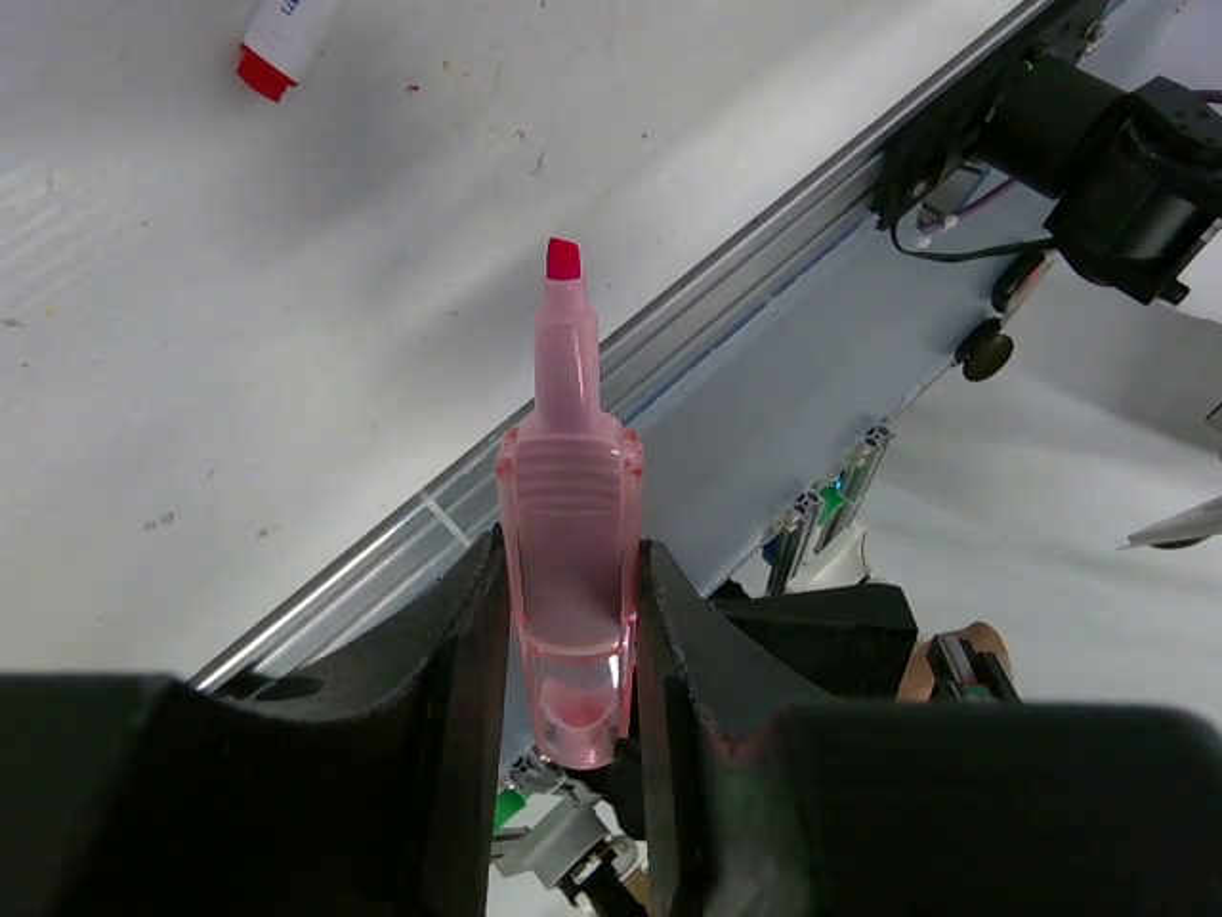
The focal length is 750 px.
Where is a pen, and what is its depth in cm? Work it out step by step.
Location: (569, 467)
Edges: (501, 503), (640, 503)
Apparent span = 640 − 501 = 139 px
Actual span ≈ 2.5 cm
Distance from the camera = focal length × actual span ÷ apparent span = 750 × 2.5 ÷ 139 = 13.5 cm
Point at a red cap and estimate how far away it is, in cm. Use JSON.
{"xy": [256, 71], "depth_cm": 15.9}
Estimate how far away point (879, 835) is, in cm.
3.1
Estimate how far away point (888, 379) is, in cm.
76.1
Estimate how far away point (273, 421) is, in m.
0.237
